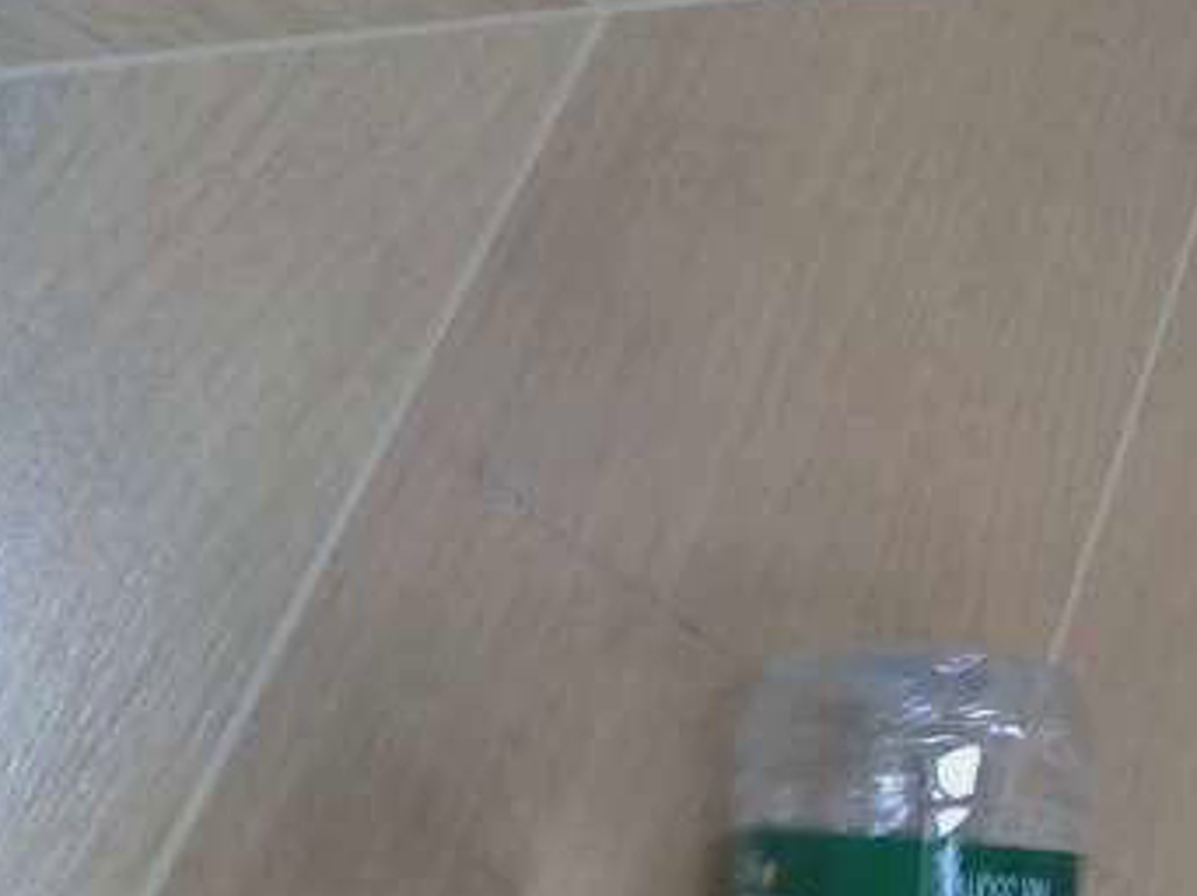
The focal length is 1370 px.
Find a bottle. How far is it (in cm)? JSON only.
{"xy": [904, 803], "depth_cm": 21.7}
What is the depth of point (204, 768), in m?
0.212
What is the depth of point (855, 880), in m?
0.215
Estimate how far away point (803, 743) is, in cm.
22.9
